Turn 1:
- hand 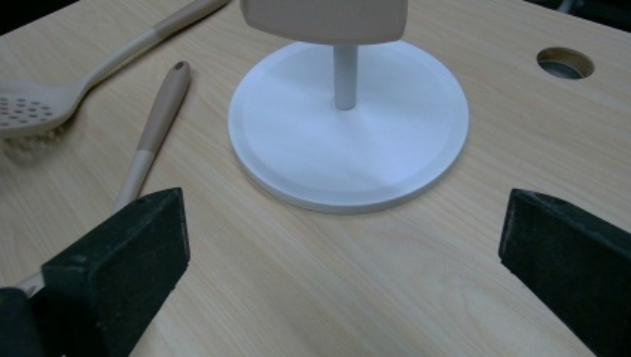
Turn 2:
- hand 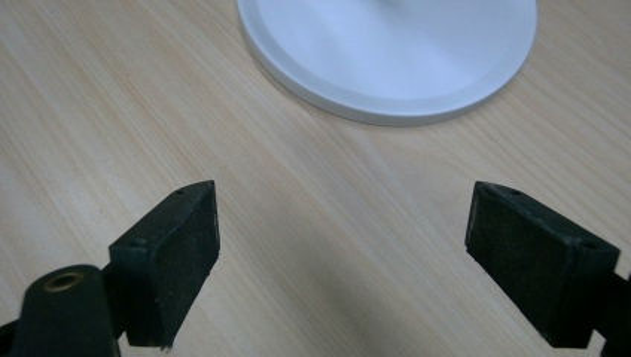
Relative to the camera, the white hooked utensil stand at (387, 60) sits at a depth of 20.4 cm.
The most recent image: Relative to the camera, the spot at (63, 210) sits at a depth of 17.1 cm.
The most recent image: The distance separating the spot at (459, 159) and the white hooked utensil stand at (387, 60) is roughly 7.6 cm.
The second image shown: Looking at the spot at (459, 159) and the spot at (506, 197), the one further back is the spot at (459, 159).
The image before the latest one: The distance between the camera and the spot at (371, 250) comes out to 22.1 cm.
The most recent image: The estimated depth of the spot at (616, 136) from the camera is 20.9 cm.
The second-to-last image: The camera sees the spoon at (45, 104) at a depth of 31.6 cm.
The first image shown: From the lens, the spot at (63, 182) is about 27.3 cm away.
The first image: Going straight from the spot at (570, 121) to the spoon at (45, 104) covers 48.6 cm.
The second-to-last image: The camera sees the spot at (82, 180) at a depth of 27.2 cm.
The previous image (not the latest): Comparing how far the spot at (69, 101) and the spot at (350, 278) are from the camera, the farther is the spot at (69, 101).
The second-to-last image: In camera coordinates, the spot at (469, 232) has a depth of 22.4 cm.
